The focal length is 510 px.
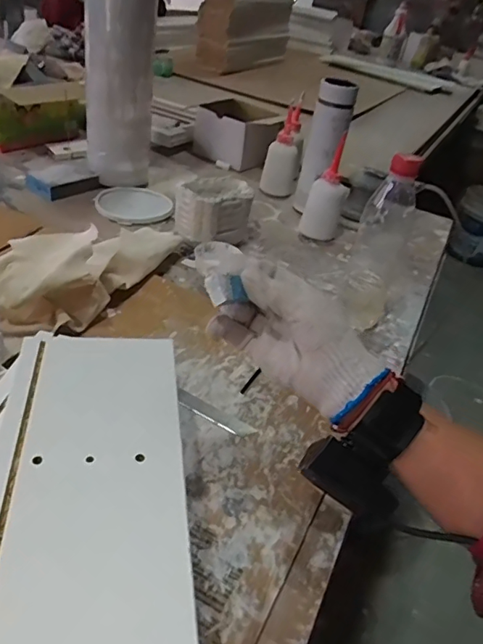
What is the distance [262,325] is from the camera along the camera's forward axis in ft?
1.400

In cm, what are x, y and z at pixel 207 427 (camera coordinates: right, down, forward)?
(-3.3, 10.2, 49.6)

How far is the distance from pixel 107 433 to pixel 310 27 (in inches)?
90.65

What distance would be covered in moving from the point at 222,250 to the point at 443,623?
0.988 m

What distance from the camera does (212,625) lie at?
1.164 ft

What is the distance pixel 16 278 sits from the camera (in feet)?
1.764

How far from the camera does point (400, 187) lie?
58.9cm

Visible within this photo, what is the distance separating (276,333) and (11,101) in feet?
2.419

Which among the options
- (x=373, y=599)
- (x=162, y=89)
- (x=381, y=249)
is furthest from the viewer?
(x=162, y=89)

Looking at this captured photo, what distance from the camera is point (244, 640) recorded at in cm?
35.2

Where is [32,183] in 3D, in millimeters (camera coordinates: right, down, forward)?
(-336, -222, 829)

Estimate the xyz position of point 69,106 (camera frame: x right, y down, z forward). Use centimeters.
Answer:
(-33.5, -42.1, 100.4)

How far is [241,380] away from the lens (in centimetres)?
55.2

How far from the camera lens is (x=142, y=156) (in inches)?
35.12

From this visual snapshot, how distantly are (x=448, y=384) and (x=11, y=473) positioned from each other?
5.828 feet

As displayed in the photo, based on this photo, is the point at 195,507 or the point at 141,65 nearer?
the point at 195,507

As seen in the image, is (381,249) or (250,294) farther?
(381,249)

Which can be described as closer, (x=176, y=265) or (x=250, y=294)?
(x=250, y=294)

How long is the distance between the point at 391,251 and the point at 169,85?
1094 mm

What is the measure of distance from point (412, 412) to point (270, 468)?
0.153 metres

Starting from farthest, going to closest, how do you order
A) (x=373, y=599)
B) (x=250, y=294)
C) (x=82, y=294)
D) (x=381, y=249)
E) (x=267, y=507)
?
(x=373, y=599)
(x=381, y=249)
(x=82, y=294)
(x=267, y=507)
(x=250, y=294)

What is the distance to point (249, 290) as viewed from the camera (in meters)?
0.391

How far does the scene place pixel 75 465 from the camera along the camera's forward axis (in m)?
0.329
